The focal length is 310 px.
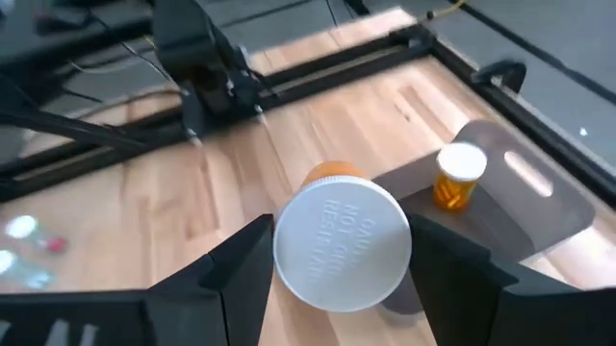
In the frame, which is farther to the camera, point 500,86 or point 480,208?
point 500,86

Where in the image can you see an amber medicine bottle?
[332, 175]

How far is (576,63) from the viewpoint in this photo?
5.742ft

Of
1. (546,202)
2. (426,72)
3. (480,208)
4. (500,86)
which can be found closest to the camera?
(546,202)

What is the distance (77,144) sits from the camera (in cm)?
49.7

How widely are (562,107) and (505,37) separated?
681 mm

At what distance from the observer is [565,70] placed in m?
1.72

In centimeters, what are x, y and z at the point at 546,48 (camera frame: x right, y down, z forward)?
(140.3, -75.4, 187.0)

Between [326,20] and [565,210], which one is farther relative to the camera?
[326,20]

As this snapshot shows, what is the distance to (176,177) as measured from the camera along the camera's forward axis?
0.45m

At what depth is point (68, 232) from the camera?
41.7 centimetres

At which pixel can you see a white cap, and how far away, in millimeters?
(342, 244), 99 millimeters

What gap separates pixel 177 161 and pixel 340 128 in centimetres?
25.1

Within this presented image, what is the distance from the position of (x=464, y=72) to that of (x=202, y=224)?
443 millimetres

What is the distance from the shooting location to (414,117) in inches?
17.98

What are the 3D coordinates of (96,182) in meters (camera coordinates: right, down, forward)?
(-0.332, 0.015, 0.469)

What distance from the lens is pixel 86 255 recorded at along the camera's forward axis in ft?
1.28

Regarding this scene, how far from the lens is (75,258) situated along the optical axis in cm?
39.0

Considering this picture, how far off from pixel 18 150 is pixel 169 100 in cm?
25.7
